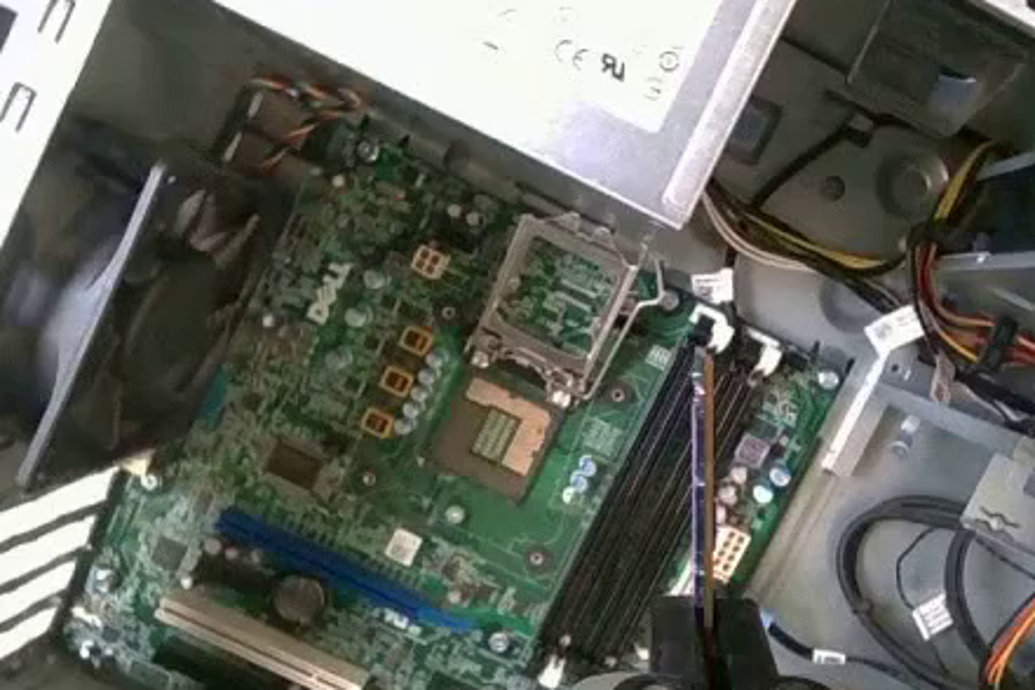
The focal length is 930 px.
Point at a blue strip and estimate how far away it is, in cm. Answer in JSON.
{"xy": [240, 526], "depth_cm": 36.8}
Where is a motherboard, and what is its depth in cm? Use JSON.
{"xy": [437, 423], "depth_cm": 37.3}
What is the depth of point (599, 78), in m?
0.223
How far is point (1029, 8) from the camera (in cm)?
21.5
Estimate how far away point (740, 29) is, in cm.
22.3
